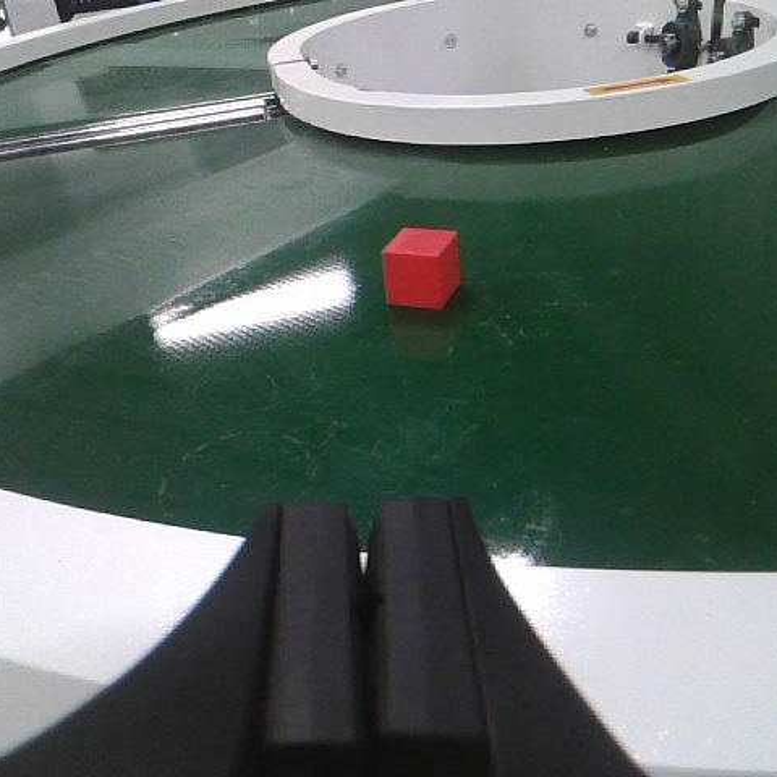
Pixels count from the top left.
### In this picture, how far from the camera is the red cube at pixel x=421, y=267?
45.3 cm

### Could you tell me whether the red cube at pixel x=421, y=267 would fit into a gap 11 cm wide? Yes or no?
Yes

